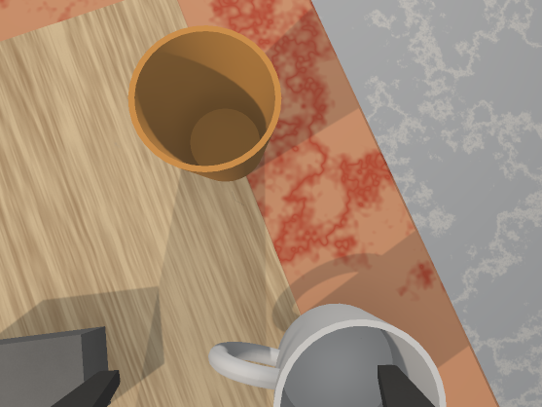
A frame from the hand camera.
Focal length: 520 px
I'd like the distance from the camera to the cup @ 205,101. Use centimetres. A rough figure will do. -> 33 cm
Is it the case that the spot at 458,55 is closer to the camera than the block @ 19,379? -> nope
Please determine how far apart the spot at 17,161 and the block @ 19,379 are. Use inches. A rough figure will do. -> 5 in
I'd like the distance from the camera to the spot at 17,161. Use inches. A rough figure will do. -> 14 in
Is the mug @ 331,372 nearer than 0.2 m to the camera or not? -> nope
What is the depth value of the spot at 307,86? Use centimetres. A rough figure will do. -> 35 cm
